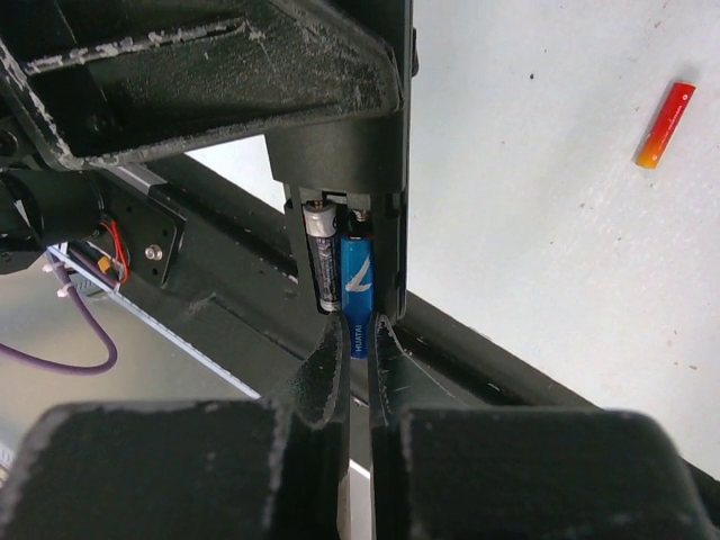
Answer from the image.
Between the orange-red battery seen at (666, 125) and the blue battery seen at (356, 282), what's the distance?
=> They're about 200 mm apart.
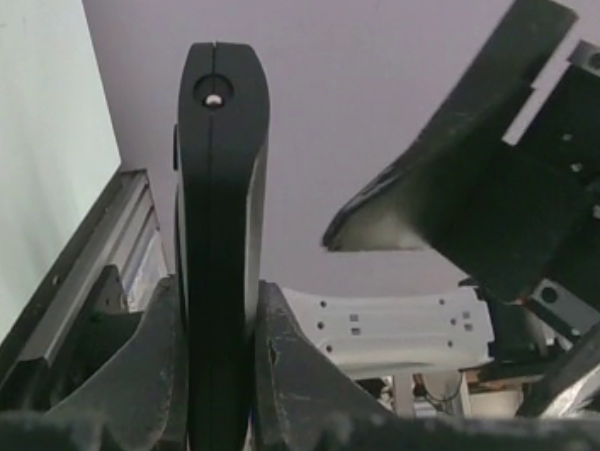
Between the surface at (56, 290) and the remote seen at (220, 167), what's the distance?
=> They're about 446 mm apart.
